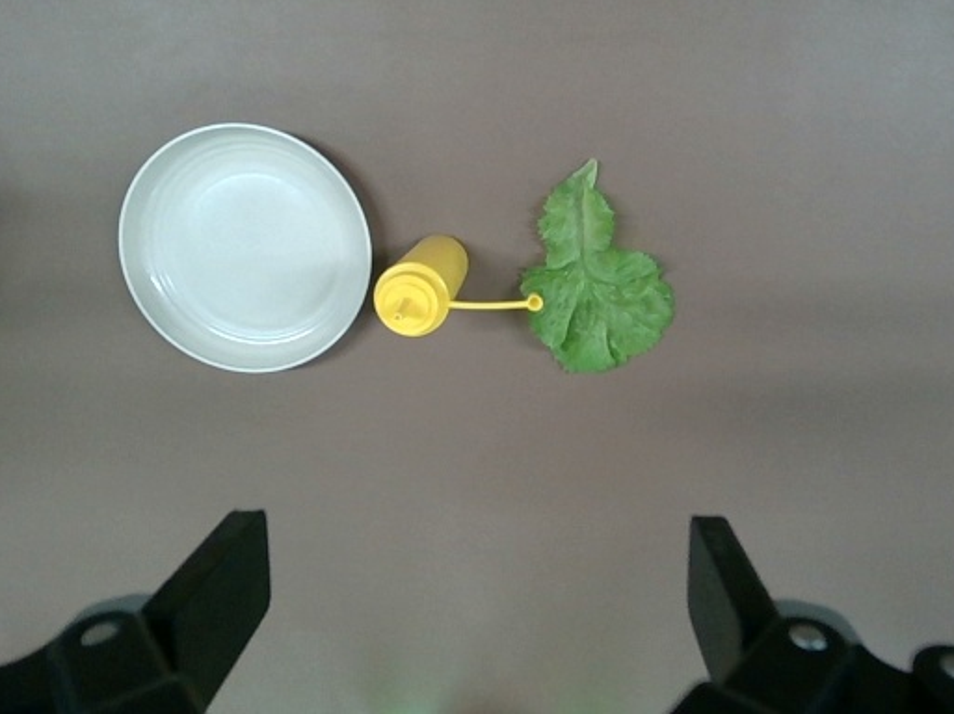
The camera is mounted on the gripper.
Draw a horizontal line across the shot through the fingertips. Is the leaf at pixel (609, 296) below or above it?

Above.

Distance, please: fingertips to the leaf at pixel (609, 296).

425 mm.

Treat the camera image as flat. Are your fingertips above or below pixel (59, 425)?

Below.

